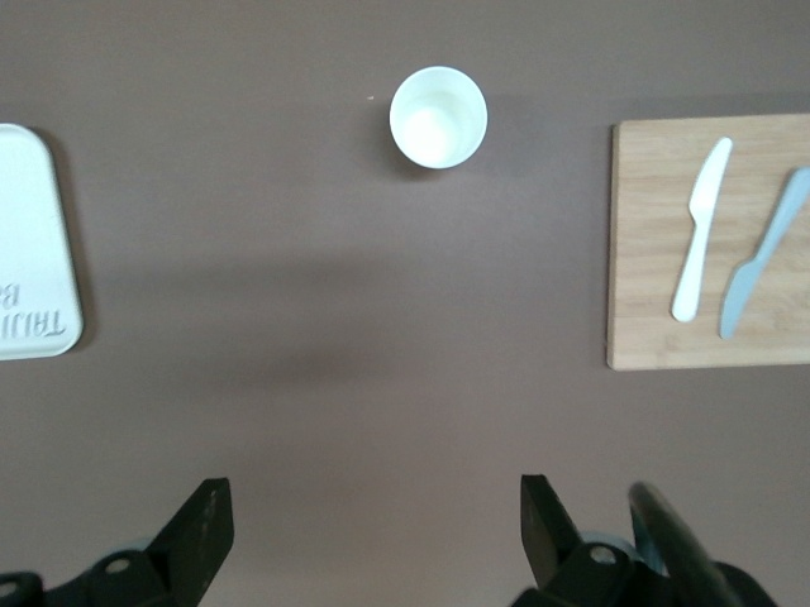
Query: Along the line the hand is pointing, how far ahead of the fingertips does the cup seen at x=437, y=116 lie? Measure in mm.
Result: 312
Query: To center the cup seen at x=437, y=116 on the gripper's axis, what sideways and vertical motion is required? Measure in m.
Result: right 0.041, up 0.199
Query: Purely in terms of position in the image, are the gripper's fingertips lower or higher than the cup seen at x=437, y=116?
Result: lower
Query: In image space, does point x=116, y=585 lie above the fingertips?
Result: no
